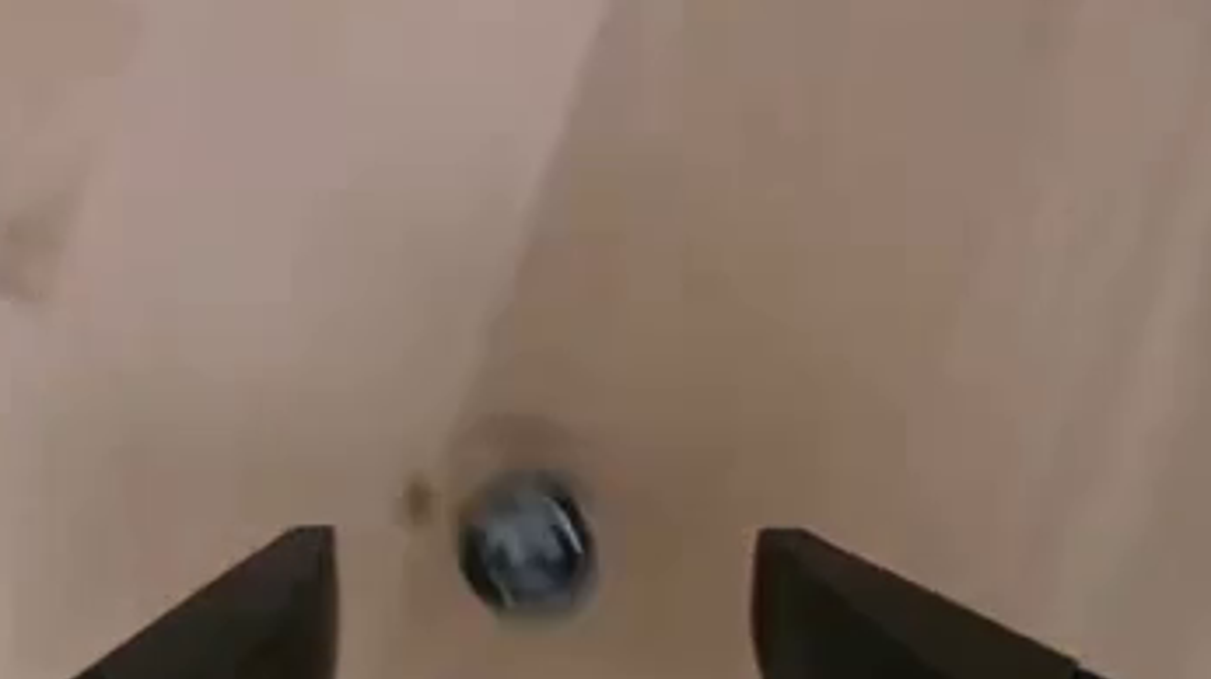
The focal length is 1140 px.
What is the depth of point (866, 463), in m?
0.122
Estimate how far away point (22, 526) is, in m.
0.122
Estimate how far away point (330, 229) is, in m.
0.120
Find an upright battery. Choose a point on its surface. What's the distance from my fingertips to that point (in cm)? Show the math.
Where the fingertips would meet: pixel (572, 581), depth ≈ 11.0 cm
Upright battery: pixel (530, 544), depth ≈ 11.8 cm
Forward = object depth − fingertip depth = 11.8 − 11.0 = 0.8 cm
Right of the fingertips ≈ -0.4 cm
Down from the fingertips ≈ -0.2 cm
Total distance = √(forward² + right² + down²) = √(0.8² + (-0.4)² + (-0.2)²) = 0.9 cm
